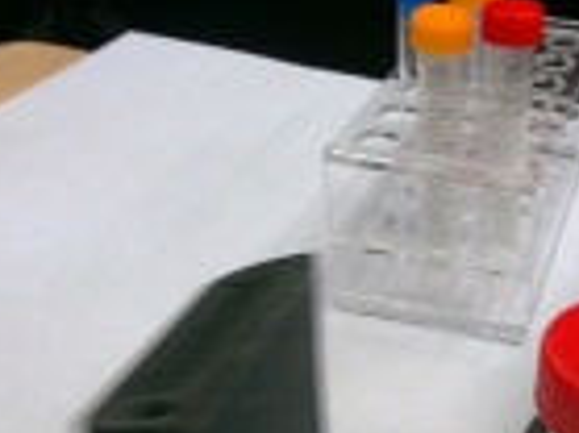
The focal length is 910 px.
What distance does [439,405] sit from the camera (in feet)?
1.05

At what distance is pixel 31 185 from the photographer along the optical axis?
1.550 feet

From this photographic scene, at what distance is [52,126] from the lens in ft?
1.72

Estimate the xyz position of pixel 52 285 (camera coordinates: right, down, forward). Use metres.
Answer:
(-0.093, 0.029, 0.403)

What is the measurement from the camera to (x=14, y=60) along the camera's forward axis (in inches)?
25.64

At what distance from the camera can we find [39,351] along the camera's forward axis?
36.8 centimetres

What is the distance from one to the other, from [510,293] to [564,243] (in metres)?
0.05

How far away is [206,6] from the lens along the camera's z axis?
1.31 meters

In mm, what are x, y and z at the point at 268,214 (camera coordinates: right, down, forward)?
(-7, 0, 437)

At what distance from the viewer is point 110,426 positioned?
77 mm

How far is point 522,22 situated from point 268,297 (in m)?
0.22

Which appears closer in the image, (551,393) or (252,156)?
(551,393)

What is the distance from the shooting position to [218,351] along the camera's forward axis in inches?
3.41

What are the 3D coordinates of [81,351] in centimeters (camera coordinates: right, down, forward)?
(-7.5, 5.2, 36.6)

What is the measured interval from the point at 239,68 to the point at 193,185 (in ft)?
0.45

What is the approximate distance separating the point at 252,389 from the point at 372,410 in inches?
9.66

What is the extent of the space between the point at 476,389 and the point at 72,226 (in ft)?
0.67

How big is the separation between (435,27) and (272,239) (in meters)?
0.14

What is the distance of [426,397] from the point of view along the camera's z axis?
32.4 cm
